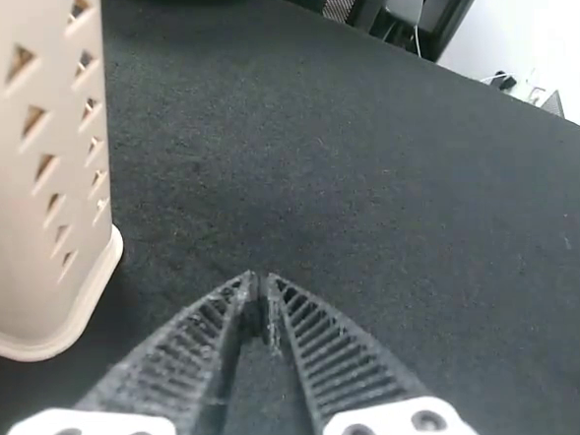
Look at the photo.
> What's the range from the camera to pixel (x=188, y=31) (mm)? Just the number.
336
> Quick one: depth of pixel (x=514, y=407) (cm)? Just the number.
21.4
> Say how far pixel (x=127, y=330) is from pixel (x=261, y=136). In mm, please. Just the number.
147
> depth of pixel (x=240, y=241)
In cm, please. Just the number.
23.1
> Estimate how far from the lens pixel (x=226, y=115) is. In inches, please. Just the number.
11.4
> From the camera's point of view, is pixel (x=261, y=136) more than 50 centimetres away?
nope
